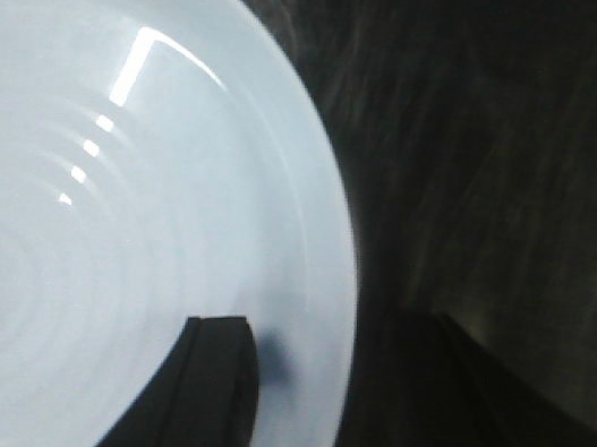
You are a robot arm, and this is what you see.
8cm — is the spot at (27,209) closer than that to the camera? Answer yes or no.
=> no
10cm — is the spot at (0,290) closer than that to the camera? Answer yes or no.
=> no
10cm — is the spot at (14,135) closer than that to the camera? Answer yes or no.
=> no
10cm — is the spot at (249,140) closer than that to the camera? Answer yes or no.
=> no
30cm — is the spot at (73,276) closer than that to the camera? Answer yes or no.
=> yes
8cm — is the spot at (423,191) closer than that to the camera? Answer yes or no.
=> no
